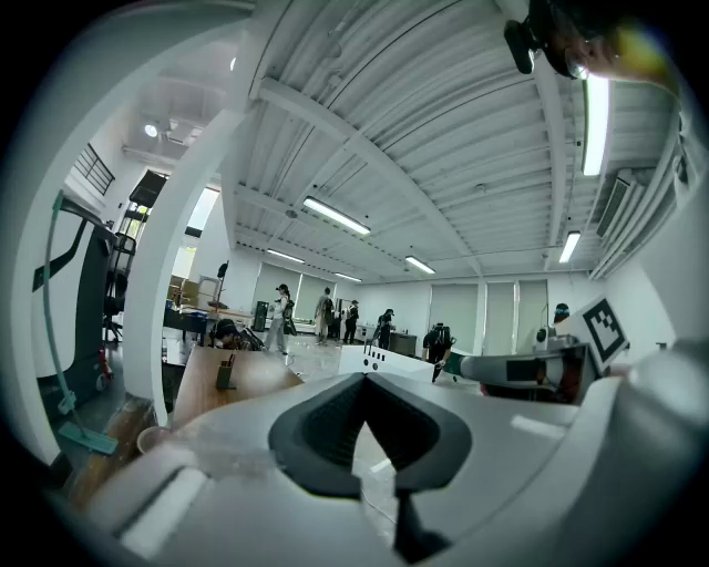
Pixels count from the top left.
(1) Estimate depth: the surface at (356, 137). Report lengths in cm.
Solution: approximately 122.2 centimeters
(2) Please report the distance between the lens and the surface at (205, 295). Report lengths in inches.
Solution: approximately 165.6 inches
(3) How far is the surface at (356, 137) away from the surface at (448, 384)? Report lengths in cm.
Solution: approximately 409.6 centimeters
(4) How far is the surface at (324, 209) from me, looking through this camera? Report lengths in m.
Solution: approximately 2.232 meters
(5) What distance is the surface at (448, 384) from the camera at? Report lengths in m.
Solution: approximately 2.833 meters
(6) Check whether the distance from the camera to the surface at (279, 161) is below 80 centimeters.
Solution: no
